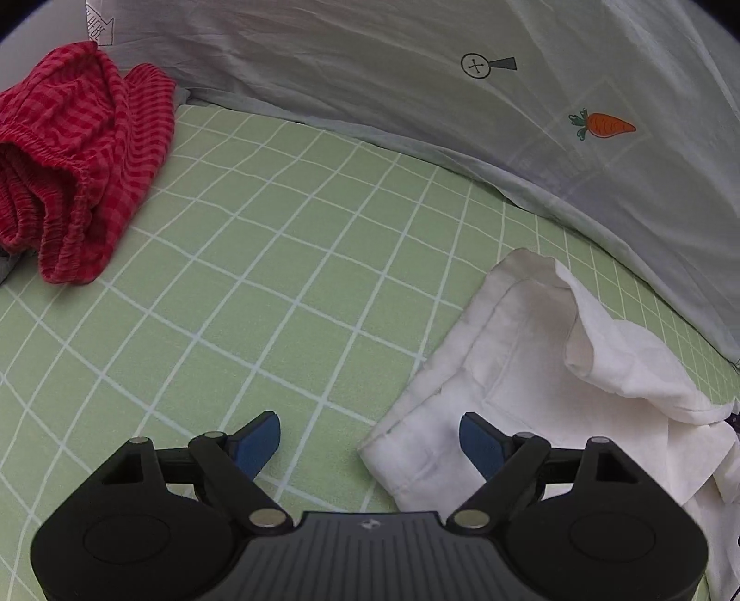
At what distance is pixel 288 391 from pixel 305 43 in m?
0.330

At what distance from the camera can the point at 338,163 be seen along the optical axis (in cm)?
27.3

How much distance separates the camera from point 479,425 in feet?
0.400

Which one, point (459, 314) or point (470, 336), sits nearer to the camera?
point (470, 336)

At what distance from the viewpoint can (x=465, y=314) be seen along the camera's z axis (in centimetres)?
20.5

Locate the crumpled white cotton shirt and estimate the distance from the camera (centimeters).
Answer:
(546, 370), 17.5 centimeters

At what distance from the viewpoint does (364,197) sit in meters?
0.256

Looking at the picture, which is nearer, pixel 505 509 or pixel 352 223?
pixel 505 509

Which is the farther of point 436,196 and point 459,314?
point 436,196

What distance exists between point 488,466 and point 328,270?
0.148 metres

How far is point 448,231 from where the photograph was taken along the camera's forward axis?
0.257 meters

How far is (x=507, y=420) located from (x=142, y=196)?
0.274 meters

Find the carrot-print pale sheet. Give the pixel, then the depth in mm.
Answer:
[462,92], 258 mm

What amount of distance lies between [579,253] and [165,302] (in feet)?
1.183

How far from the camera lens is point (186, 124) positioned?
263mm

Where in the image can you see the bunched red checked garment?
(69, 161)

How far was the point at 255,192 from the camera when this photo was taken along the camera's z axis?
234mm

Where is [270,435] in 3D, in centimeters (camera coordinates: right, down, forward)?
(-3.8, 3.9, 12.6)

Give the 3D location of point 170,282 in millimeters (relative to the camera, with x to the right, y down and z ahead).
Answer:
(-118, -31, 180)

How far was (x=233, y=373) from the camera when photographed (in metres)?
0.163
